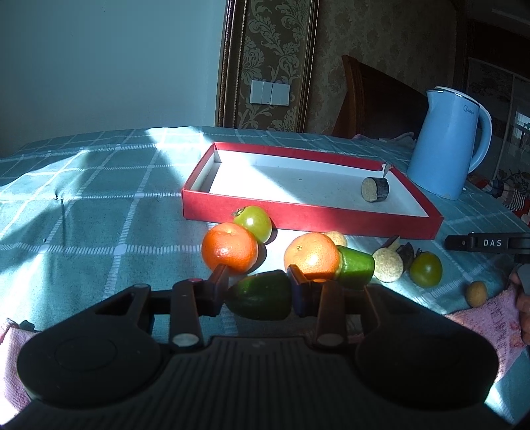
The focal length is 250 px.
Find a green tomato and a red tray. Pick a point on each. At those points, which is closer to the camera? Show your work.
Green tomato: pixel (254, 222), depth ~ 21.3 cm
Red tray: pixel (308, 217), depth ~ 24.2 cm
Compare the depths: 21.3 < 24.2
Answer: green tomato
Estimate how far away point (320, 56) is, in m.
0.95
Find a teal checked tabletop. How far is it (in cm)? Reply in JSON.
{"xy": [99, 212], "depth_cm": 24.1}
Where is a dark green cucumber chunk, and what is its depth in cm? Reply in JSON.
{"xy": [262, 295], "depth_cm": 12.7}
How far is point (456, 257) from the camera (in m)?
0.24
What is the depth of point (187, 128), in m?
0.60
